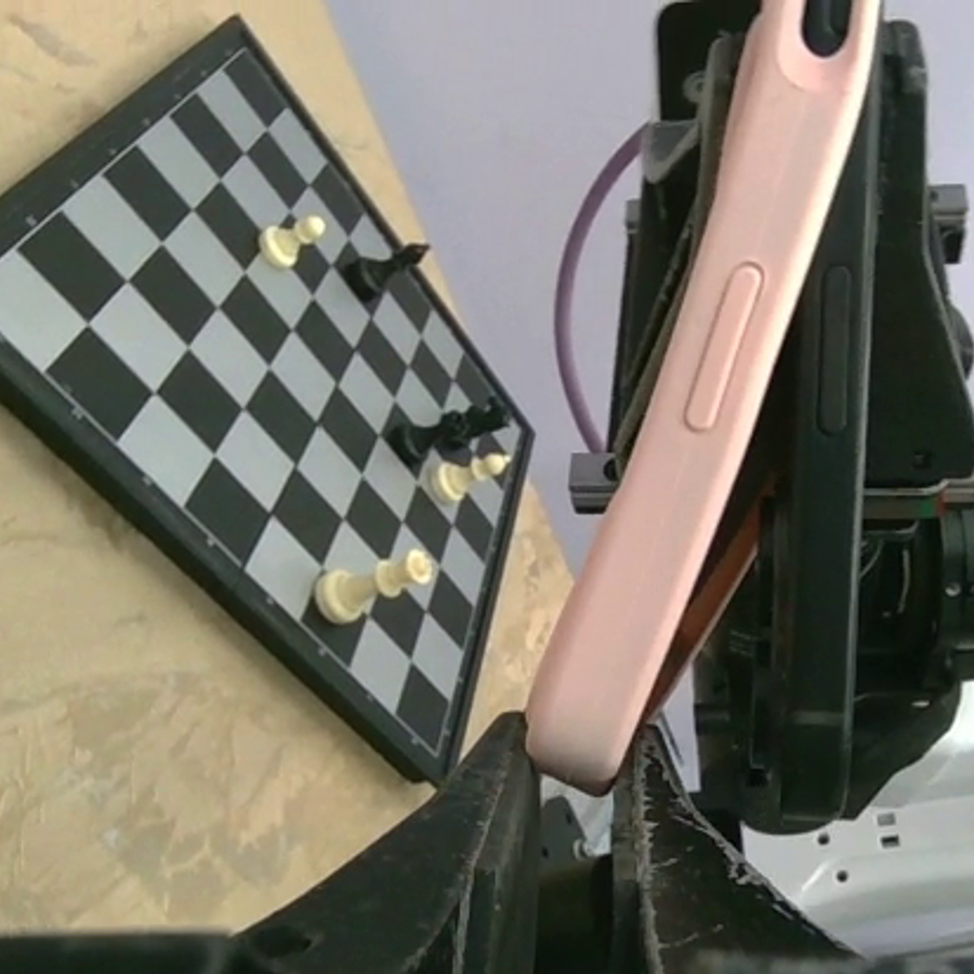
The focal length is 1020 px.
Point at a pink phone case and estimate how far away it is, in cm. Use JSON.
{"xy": [798, 100], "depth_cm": 10.4}
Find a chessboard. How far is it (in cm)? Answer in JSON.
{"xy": [178, 300], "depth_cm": 44.7}
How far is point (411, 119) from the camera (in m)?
0.73
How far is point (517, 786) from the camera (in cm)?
11.7
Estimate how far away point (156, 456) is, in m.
0.41
